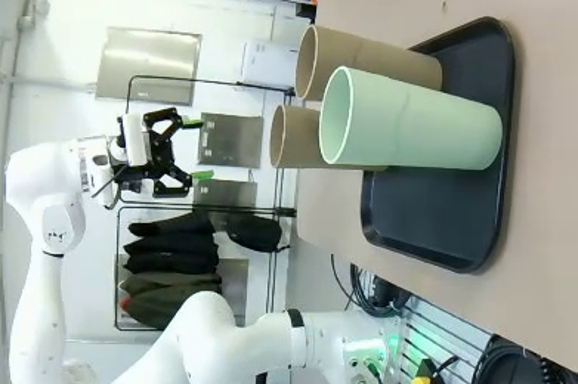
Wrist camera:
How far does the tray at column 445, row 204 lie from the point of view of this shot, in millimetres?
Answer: about 590 mm
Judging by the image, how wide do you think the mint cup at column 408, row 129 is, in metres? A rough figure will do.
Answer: about 0.08 m
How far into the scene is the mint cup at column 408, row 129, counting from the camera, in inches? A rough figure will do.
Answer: about 18 in
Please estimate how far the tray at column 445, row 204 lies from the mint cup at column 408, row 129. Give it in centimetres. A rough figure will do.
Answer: about 16 cm
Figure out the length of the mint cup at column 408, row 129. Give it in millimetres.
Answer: about 174 mm
